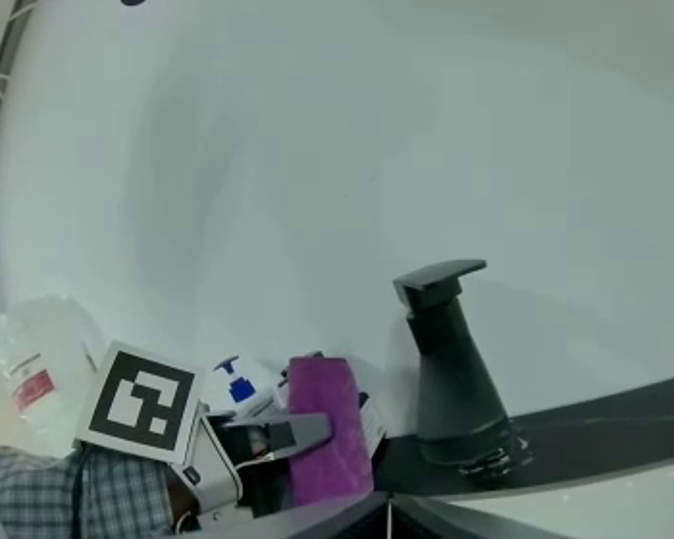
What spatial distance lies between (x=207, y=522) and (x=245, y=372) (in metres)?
0.253

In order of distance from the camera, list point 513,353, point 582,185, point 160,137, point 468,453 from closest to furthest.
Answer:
1. point 468,453
2. point 582,185
3. point 513,353
4. point 160,137

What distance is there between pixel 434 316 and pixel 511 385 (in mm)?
143

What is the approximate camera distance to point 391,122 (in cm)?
27.3

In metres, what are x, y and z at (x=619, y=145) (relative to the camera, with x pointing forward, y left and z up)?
(0.181, -0.226, 0.123)

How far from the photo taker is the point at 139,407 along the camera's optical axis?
139 millimetres

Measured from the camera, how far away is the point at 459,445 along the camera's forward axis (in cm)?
10.1

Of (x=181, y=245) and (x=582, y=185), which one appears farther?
(x=181, y=245)

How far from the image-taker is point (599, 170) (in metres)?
0.192

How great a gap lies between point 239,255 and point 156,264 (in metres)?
0.196

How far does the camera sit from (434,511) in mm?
66

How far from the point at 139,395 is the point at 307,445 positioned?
0.127 m

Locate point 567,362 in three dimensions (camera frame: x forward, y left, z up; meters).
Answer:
(0.221, -0.225, -0.080)

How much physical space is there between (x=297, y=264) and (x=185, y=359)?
30.4 cm

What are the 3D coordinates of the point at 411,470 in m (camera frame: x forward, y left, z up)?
(0.247, -0.074, -0.208)

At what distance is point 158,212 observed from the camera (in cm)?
44.5

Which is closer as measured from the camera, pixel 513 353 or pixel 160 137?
pixel 513 353

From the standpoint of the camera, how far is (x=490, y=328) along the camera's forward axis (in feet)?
0.835

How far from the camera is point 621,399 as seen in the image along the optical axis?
18.5cm

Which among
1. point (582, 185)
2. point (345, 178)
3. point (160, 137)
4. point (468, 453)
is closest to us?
point (468, 453)

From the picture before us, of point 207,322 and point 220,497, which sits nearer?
point 220,497

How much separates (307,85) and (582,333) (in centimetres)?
37.3

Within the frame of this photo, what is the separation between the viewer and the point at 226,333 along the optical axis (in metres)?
0.416
